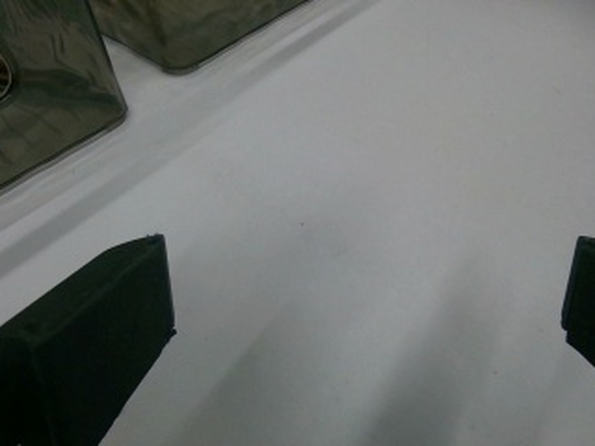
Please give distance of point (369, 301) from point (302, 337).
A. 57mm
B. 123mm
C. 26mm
C
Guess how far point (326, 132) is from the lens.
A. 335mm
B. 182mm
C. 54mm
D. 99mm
B
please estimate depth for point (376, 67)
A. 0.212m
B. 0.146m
A
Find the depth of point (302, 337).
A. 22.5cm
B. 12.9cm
B
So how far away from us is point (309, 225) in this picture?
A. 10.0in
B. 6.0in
B
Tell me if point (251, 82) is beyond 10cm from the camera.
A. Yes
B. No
A
